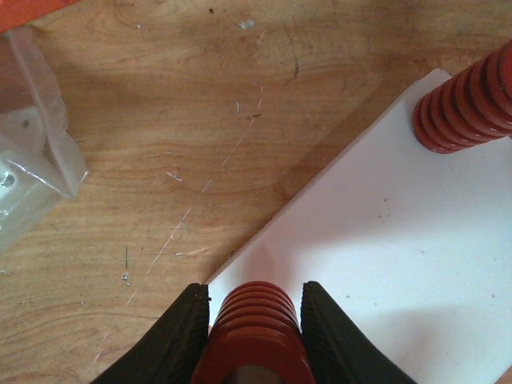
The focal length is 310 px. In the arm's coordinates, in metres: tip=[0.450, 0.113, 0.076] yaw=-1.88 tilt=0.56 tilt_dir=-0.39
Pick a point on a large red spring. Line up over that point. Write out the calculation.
Large red spring: at (254, 331)
Where the gripper would land: (256, 297)
Offset right in the picture ≈ -0.001 m
Offset up in the picture ≈ -0.003 m
Picture right, in the arm's axes = (cos(yaw), sin(yaw)) = (cos(-1.88), sin(-1.88)) = (-0.304, -0.953)
Picture up, in the arm's axes = (-sin(yaw), cos(yaw)) = (0.953, -0.304)
Move = offset right × picture right + offset up × picture up = -0.001 × (-0.304, -0.953) + (-0.003) × (0.953, -0.304) = (-0.003, 0.002) m
Goal = tip + move = (0.450, 0.113) + (-0.003, 0.002) = (0.447, 0.115) m
Distance to move = √((-0.003)² + 0.002²) = 0.004 m
Lined up to begin with (within 0.02 m)? 0.004 < 0.02, so yes
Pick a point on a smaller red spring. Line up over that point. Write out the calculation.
Smaller red spring: at (466, 114)
Where the gripper would land: (256, 297)
Offset right in the picture ≈ 0.077 m
Offset up in the picture ≈ 0.061 m
Picture right, in the arm's axes = (cos(yaw), sin(yaw)) = (cos(-1.88), sin(-1.88)) = (-0.304, -0.953)
Picture up, in the arm's axes = (-sin(yaw), cos(yaw)) = (0.953, -0.304)
Move = offset right × picture right + offset up × picture up = 0.077 × (-0.304, -0.953) + 0.061 × (0.953, -0.304) = (0.035, -0.092) m
Goal = tip + move = (0.450, 0.113) + (0.035, -0.092) = (0.485, 0.021) m
Distance to move = √(0.035² + (-0.092)²) = 0.098 m
Lined up to begin with (within 0.02 m)? 0.098 ≥ 0.02, so no
